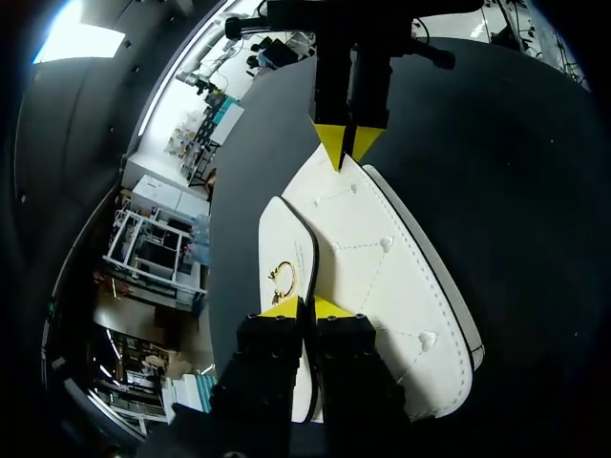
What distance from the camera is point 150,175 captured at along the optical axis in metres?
3.779

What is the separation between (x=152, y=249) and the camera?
2.868 metres

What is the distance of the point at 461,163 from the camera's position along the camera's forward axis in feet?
0.396

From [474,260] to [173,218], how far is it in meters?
4.487

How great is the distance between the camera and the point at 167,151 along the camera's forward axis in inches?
163.48

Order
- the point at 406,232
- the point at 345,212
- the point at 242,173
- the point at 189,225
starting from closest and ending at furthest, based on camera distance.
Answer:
the point at 406,232
the point at 345,212
the point at 242,173
the point at 189,225

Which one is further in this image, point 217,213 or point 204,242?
point 204,242

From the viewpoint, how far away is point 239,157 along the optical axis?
67.0 cm

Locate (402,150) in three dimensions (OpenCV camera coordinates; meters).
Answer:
(0.094, -0.075, 0.171)

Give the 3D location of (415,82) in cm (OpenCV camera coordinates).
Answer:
(13.7, -18.1, 17.5)

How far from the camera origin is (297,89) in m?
0.490

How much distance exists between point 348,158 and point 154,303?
3.283 m

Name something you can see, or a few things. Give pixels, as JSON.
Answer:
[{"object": "gold ring", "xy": [284, 277]}, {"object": "bag", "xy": [382, 259]}]

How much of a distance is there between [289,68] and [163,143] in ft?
16.617

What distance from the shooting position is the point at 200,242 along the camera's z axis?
297.3cm

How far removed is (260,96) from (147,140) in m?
4.948

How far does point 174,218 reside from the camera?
140.23 inches

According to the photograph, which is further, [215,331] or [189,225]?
[189,225]
